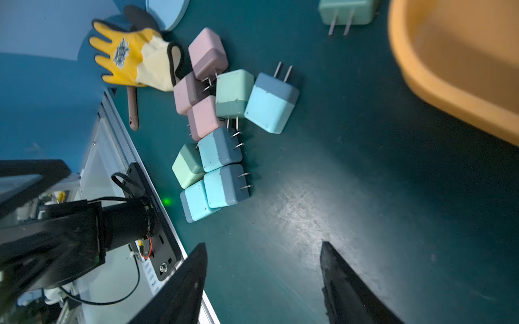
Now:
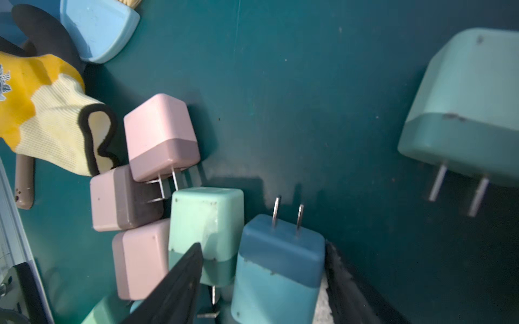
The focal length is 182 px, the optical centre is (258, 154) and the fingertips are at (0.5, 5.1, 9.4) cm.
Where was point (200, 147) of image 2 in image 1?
[228, 59]
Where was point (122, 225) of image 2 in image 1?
[191, 102]
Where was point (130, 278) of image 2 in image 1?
[197, 126]
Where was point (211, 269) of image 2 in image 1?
[236, 104]
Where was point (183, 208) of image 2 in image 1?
[222, 80]
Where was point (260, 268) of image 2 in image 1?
[261, 90]
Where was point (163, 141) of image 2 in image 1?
[208, 50]
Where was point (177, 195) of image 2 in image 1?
[219, 76]
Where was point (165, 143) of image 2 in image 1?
[209, 51]
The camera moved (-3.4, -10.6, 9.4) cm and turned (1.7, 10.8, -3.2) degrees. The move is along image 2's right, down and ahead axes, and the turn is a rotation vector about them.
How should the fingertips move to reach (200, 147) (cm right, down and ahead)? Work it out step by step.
In image 1: (228, 59)
Lens distortion: small, but non-square pixels can throw off triangulation
Estimated depth: about 13.4 cm
Right of the camera = (x - centre x) * depth / focal length = (200 - 258) * 13.4 / 182 = -4.3 cm
Down from the camera = (y - centre y) * depth / focal length = (147 - 154) * 13.4 / 182 = -0.5 cm
Offset = (right, down, depth) - fingertips = (-4.3, -0.5, 13.4) - (0.5, 5.1, 9.4) = (-4.8, -5.6, 4.0) cm
Would the fingertips close on that exact spot? no
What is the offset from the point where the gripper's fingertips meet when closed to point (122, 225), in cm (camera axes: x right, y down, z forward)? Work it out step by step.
In image 1: (191, 102)
Lens distortion: small, but non-square pixels can throw off triangulation
Estimated depth: about 12.2 cm
Right of the camera: about -9.2 cm
Down from the camera: about 4.4 cm
Offset = (right, down, depth) - fingertips = (-9.2, 4.4, 12.2) - (0.5, 5.1, 9.4) = (-9.7, -0.7, 2.8) cm
Would the fingertips close on that exact spot? no
